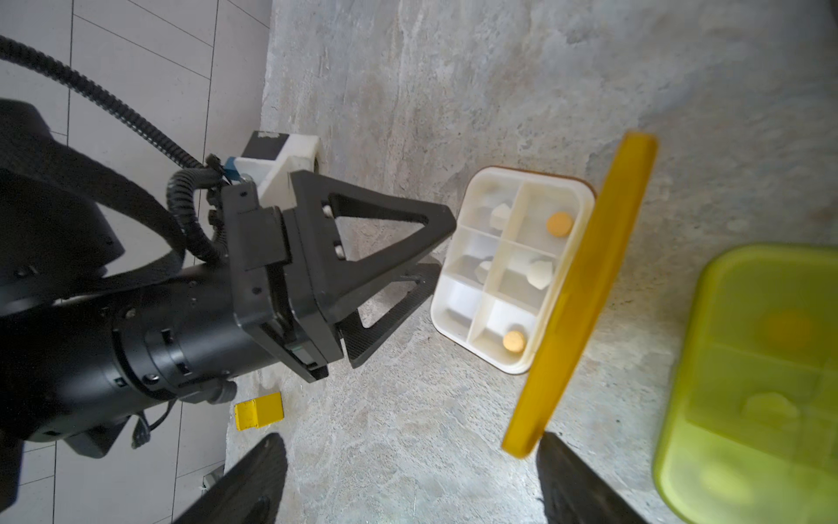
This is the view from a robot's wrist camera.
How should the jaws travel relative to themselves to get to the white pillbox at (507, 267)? right: 5.5 centimetres, up: 2.0 centimetres, forward: 8.6 centimetres
